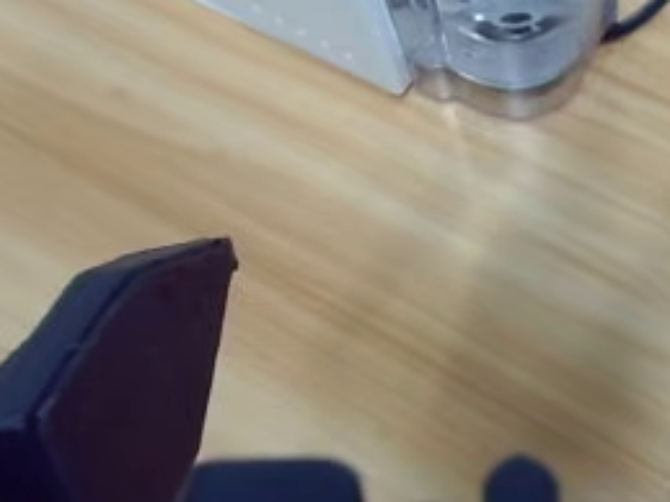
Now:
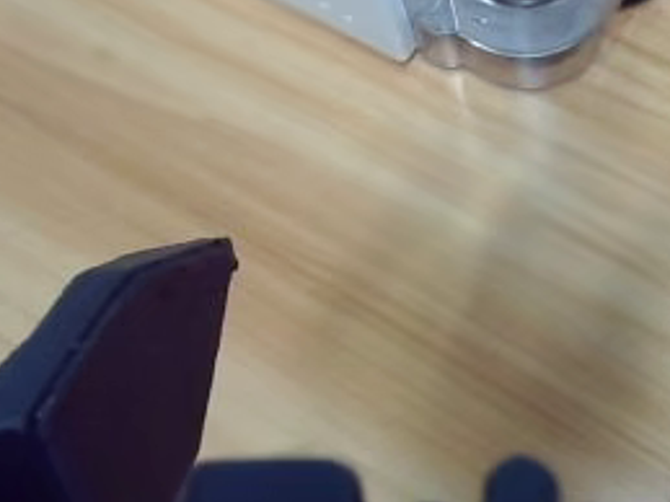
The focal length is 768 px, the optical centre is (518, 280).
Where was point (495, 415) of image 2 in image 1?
[492, 427]
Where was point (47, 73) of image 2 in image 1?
[66, 111]
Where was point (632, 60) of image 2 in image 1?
[613, 91]
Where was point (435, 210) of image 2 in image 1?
[431, 233]
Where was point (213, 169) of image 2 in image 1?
[221, 197]
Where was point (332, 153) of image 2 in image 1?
[333, 181]
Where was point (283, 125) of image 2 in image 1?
[287, 156]
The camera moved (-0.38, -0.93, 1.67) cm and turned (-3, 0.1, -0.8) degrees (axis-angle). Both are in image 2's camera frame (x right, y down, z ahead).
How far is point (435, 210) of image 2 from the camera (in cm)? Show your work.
Match in image 1: (431, 233)
Lens distortion: small
Without the rotation = (431, 233) rotated by (3, -0.1, 0.8) degrees = (430, 191)
Disparity in y = 191 − 210 = -19 px
Pixels from centre = 191 − 280 = -89 px
Depth = (focal length × move down − pixels from centre × move ahead) ÷ disparity = (768 × (-0.93) − (-89) × 1.67) ÷ (-19) = (-714.24 − (-148.63)) ÷ (-19) = -565.61 ÷ (-19) = 29.8 cm
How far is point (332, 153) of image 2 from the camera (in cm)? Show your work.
Match in image 1: (333, 181)
Lens distortion: small
Without the rotation = (333, 181) rotated by (3, -0.1, 0.8) degrees = (332, 137)
Disparity in y = 137 − 153 = -16 px
Pixels from centre = 137 − 280 = -143 px
Depth = (focal length × move down − pixels from centre × move ahead) ÷ disparity = (768 × (-0.93) − (-143) × 1.67) ÷ (-16) = (-714.24 − (-238.81)) ÷ (-16) = -475.43 ÷ (-16) = 29.7 cm
